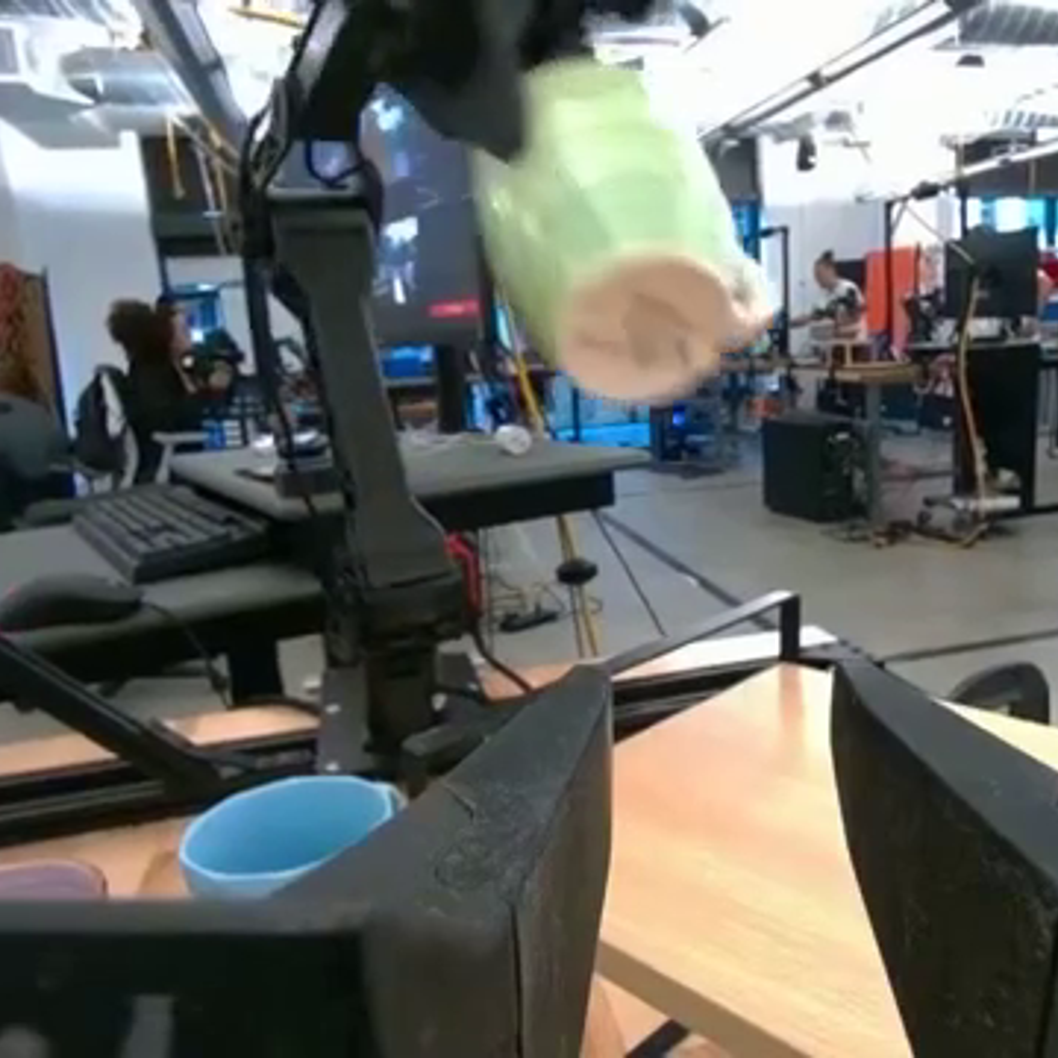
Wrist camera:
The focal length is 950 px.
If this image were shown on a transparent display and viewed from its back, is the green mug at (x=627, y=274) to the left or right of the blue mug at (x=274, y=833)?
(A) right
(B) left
(B)
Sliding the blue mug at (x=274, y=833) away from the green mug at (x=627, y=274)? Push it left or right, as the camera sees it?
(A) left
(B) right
(A)
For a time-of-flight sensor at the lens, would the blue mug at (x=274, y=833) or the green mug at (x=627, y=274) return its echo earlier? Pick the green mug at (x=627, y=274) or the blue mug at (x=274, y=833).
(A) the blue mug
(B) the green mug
(B)
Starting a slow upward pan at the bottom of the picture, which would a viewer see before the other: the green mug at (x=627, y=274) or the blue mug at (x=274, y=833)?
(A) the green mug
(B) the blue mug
(B)
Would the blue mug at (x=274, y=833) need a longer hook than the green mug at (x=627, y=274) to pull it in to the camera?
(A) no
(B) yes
(B)
